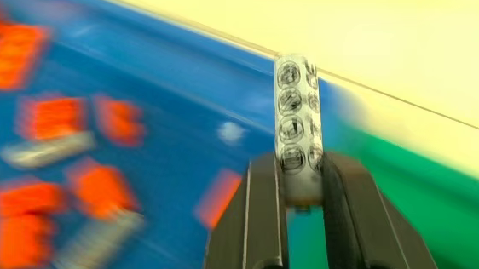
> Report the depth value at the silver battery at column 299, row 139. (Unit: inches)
3.7 in from the camera.
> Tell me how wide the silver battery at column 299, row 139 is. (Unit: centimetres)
Probably around 1.3 cm.
